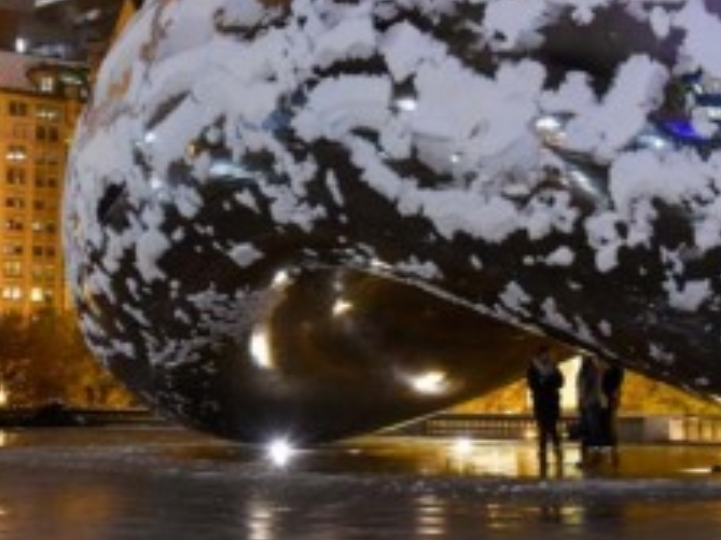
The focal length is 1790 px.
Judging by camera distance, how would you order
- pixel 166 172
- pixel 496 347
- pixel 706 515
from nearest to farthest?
pixel 706 515, pixel 166 172, pixel 496 347

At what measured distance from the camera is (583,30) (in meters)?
15.0

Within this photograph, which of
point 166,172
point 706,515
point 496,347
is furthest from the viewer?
point 496,347

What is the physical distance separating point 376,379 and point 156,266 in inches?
141

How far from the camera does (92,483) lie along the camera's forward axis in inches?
731

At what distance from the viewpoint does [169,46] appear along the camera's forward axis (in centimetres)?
1773

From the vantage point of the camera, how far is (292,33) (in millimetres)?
16421

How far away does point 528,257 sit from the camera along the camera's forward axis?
15.3 meters

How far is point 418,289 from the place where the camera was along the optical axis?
18000 millimetres

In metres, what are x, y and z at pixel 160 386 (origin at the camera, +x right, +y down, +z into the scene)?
(-2.23, 1.29, 20.01)

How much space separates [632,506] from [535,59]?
12.7ft

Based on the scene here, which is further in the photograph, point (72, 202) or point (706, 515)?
point (72, 202)

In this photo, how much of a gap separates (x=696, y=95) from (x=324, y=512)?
15.0 ft

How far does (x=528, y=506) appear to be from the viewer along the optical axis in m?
15.4

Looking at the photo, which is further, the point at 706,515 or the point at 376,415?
the point at 376,415

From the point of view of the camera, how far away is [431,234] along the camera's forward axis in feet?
51.6

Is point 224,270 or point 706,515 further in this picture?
point 224,270

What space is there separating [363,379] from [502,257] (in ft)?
17.3

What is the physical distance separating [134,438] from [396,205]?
19.2 m

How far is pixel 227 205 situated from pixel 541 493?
3979 millimetres

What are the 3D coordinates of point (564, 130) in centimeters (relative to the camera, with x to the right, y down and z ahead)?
(171, -117, 1495)

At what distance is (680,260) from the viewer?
14794 millimetres

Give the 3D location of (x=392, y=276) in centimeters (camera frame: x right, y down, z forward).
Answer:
(30, 6, 1667)
